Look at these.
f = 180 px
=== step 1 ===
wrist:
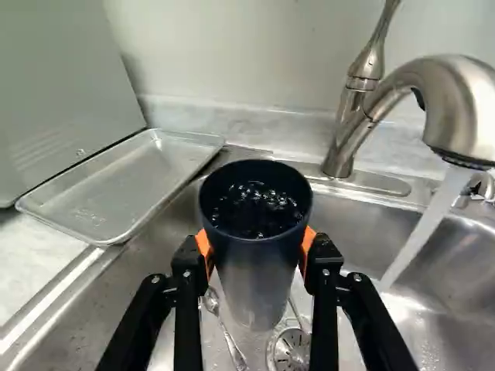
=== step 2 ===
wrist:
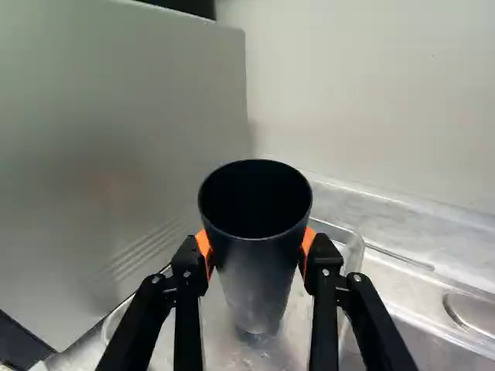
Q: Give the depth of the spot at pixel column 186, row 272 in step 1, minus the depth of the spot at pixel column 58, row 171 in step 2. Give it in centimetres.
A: -2.3 cm
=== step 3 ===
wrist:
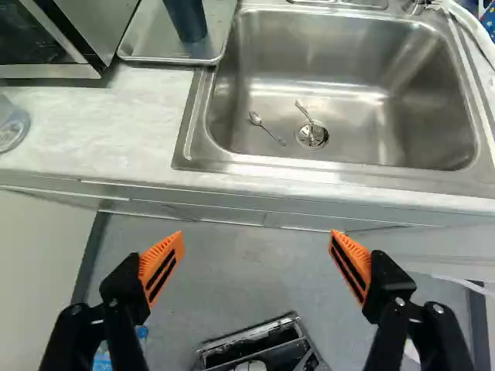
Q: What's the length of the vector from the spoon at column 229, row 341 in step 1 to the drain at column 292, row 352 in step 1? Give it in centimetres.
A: roughly 11.7 cm
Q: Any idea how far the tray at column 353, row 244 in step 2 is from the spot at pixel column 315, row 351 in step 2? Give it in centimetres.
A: roughly 27.4 cm
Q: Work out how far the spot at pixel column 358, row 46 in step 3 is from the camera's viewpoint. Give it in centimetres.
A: roughly 46.8 cm
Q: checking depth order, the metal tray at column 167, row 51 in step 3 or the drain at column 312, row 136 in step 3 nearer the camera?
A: the metal tray
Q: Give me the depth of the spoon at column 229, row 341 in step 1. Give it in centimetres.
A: roughly 33.9 cm
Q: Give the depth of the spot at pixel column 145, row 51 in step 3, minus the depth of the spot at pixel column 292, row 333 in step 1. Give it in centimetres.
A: 6.5 cm
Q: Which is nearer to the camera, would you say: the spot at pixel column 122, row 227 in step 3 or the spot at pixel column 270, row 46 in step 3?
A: the spot at pixel column 270, row 46 in step 3
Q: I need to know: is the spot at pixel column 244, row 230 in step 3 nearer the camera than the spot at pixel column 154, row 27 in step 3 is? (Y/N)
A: N
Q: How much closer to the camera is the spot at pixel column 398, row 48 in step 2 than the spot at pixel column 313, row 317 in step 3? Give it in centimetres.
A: 72.1 cm
